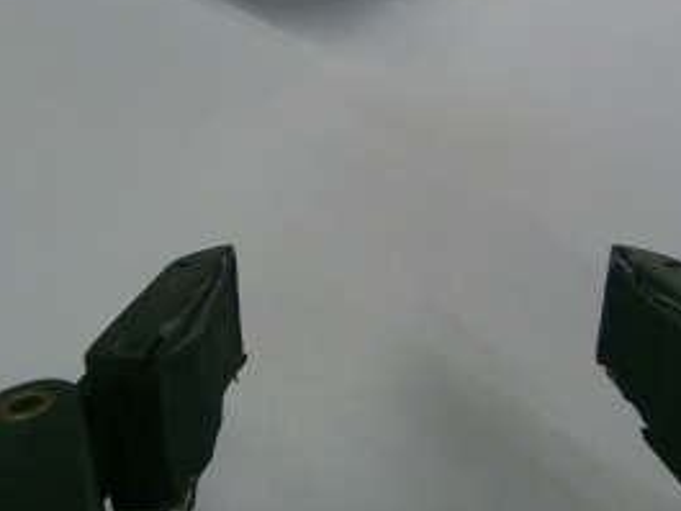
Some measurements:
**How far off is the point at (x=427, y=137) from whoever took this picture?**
About 18.5 centimetres.

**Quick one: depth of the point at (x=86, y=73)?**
About 21.5 centimetres.

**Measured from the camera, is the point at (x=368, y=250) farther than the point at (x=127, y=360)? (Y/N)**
Y.

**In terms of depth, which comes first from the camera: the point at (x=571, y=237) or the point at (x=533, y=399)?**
The point at (x=533, y=399).

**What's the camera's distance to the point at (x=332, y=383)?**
About 14.7 centimetres.

